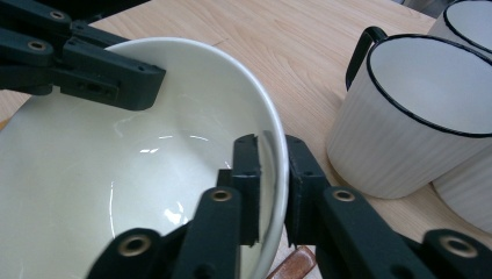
Query: Please verify whether the lens is less than 300 mm from the bowl seen at [117, 175]. Write 1 for yes and 0 for no.
Result: 1
Query: From the camera's point of view, is the point at [442, 191] more than 120 mm away? Write 1 for yes and 0 for no.
Result: 1
Query: In terms of distance from the camera, by what margin does the point at [318, 72] exceed the point at [281, 256], in millimetres?
Result: 117 mm
Query: Report the depth value at the point at [256, 217]. Answer in millimetres.
Result: 71 mm
Query: Quick one: depth of the point at [358, 29], in millimetres?
Result: 347 mm
Query: So how far away from us is the point at [266, 81] in this picture, in millimetres?
Result: 283 mm
Query: Along the viewing direction, how far away is the point at [490, 143], in millimetres?
Result: 134 mm
Query: Between the point at [256, 217] and the point at [318, 72], how far is it, in millimetres?
Result: 258 mm
